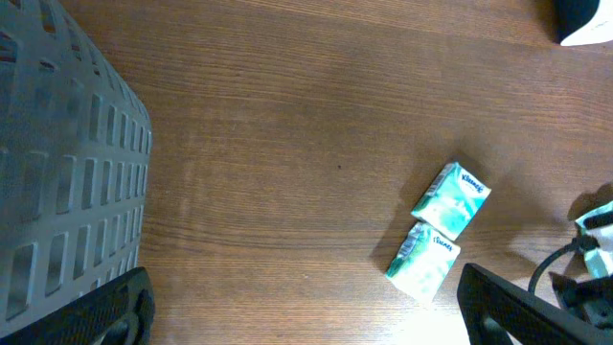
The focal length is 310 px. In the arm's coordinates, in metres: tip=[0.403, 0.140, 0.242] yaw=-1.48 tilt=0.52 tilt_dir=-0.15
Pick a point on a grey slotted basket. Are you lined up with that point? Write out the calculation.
Grey slotted basket: pixel (75, 125)
Spot straight below the gripper: (276, 214)
Offset right in the image ≈ -0.104 m
Offset up in the image ≈ 0.059 m
Image right, in the arm's axes = (cos(yaw), sin(yaw)) = (cos(-1.48), sin(-1.48)) = (0.091, -0.996)
Image up, in the arm's axes = (-sin(yaw), cos(yaw)) = (0.996, 0.091)
Move = offset right × image right + offset up × image up = -0.104 × (0.091, -0.996) + 0.059 × (0.996, 0.091) = (0.049, 0.109) m
Target = tip + move = (0.403, 0.140) + (0.049, 0.109) = (0.452, 0.249) m
Length of the move = √(0.049² + 0.109²) = 0.120 m
Lined up (within 0.02 m)? 0.120 ≥ 0.02, so no
